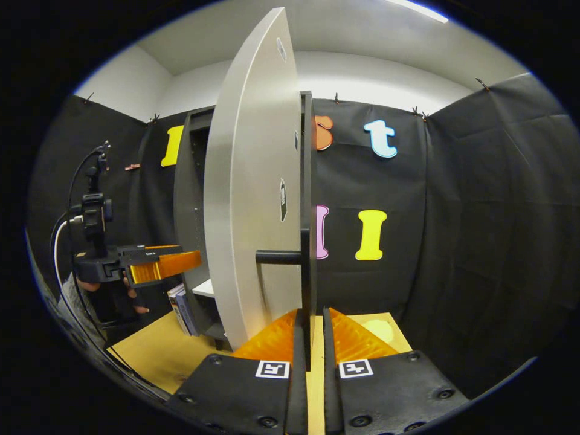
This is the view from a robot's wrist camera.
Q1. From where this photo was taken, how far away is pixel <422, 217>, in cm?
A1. It's roughly 92.6 cm from the lens.

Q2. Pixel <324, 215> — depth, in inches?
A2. The depth is 38.5 in.

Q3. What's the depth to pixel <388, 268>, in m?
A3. About 0.963 m.

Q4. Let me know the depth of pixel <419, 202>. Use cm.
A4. 92.3 cm or so.

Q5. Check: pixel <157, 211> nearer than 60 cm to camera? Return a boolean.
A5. false

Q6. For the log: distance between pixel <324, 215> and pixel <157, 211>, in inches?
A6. They're about 39.7 in apart.

